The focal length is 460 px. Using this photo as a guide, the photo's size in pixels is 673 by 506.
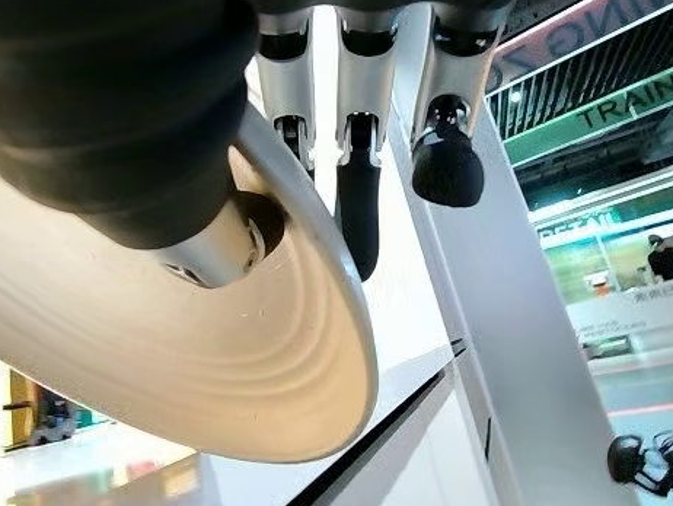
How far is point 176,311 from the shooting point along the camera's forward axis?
0.513 feet

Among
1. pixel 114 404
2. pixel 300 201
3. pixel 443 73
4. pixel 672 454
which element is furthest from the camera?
pixel 672 454

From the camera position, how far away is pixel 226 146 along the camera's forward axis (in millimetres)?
67

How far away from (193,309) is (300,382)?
0.147 ft

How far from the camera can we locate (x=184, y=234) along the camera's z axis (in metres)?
0.07

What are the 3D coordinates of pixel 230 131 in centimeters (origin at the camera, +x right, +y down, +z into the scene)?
(-1.5, -1.7, 6.5)

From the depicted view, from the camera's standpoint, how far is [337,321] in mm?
113

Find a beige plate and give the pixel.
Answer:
(144, 327)

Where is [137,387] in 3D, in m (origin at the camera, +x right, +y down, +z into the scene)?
(-0.084, 0.057, 0.187)

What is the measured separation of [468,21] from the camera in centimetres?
11.3

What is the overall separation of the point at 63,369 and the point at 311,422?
0.378 feet

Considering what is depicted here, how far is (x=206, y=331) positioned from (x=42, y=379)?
8.8 centimetres

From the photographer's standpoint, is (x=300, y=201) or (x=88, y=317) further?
(x=88, y=317)

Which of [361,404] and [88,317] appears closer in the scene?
[361,404]

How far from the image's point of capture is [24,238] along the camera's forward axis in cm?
15.3

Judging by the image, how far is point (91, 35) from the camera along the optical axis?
0.149 feet

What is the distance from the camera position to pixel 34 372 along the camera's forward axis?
18.2 cm
